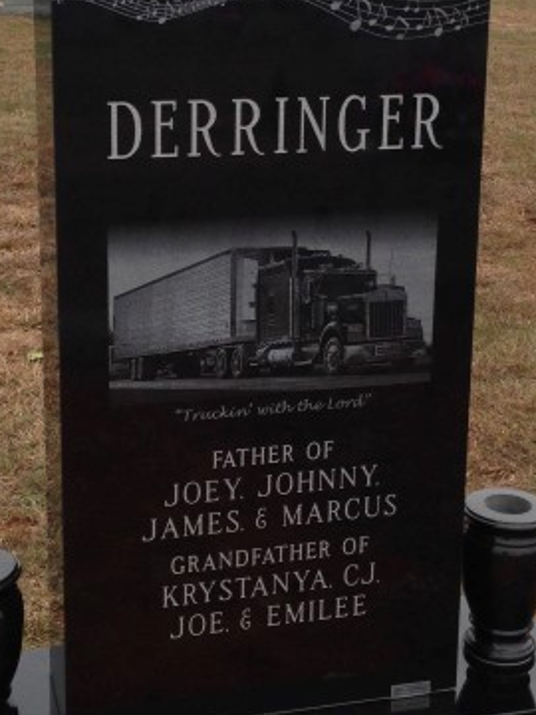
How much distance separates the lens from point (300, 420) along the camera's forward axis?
292 centimetres

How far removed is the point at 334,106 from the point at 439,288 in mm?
488

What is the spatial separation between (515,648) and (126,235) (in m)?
1.40

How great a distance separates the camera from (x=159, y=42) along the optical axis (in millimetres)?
2560

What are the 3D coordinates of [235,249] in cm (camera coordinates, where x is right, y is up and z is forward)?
(-7, 22, 275)

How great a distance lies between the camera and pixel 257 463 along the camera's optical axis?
293cm

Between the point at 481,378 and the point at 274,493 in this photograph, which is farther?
the point at 481,378

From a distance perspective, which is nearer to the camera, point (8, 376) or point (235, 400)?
point (235, 400)

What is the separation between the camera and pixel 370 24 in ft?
8.84

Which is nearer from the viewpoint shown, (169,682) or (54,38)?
(54,38)

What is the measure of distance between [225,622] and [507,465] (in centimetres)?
220

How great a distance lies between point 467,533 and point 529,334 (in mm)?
3225

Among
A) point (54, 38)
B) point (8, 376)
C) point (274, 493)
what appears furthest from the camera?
point (8, 376)

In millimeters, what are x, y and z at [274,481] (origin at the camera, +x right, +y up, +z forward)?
(15, -269, 2957)

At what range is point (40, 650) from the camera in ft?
11.0

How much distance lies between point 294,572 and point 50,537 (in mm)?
548

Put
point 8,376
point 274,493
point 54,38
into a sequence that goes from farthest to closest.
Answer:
point 8,376 > point 274,493 > point 54,38

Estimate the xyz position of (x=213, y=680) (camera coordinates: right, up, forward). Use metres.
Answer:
(-0.12, -0.71, 3.04)

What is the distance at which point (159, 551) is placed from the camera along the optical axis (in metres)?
2.92

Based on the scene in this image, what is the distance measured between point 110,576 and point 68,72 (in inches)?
42.4

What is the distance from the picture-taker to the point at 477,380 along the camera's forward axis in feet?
18.9

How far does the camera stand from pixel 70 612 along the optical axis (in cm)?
287

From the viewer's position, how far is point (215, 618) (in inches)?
118
